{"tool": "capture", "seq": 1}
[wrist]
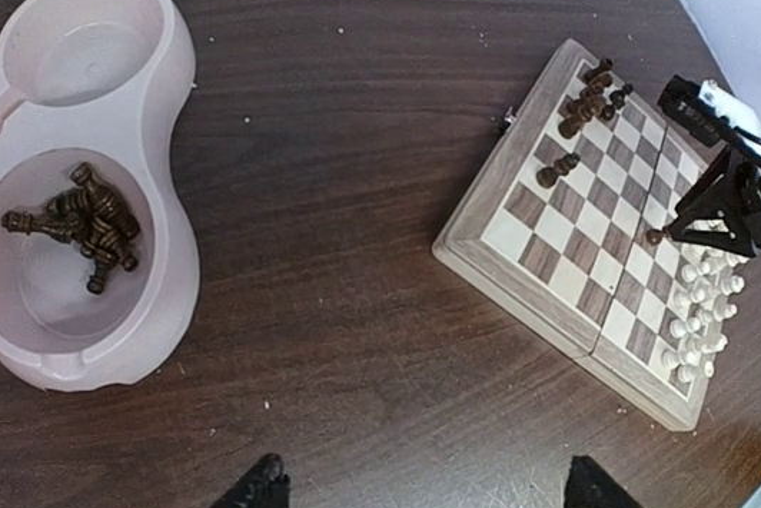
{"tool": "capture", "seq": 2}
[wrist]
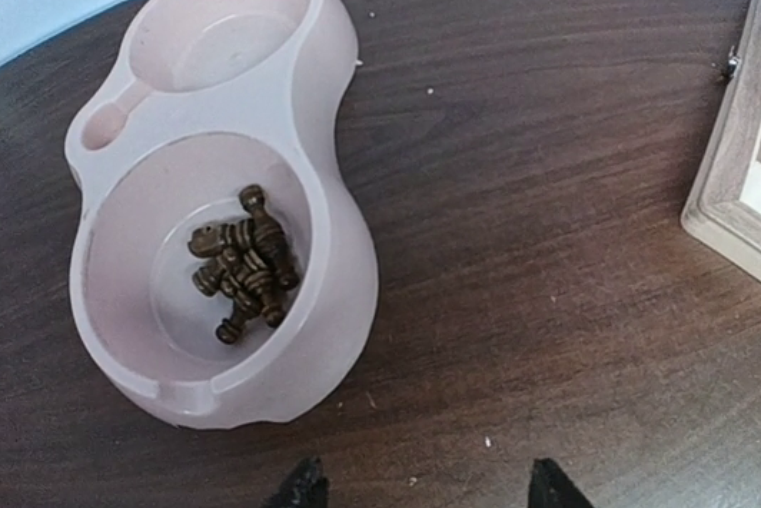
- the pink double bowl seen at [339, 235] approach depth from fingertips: 0.116 metres.
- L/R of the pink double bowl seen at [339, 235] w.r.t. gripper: Left.
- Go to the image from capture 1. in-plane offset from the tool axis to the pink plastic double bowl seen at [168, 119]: Left 0.181 metres, then up 0.036 metres.
